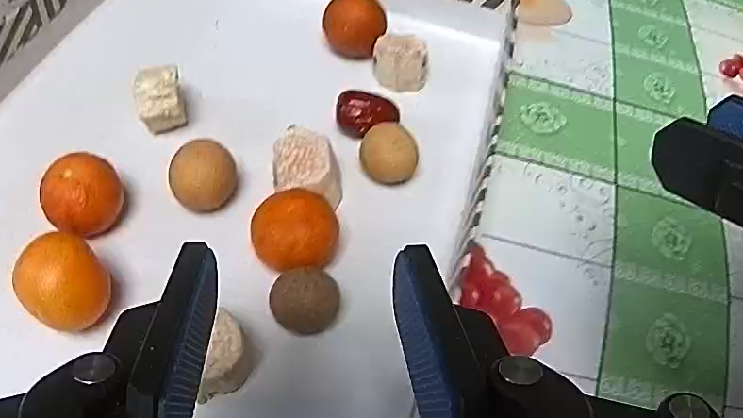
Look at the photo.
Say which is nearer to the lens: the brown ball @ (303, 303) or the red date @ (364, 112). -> The brown ball.
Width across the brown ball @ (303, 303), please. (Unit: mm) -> 23 mm.
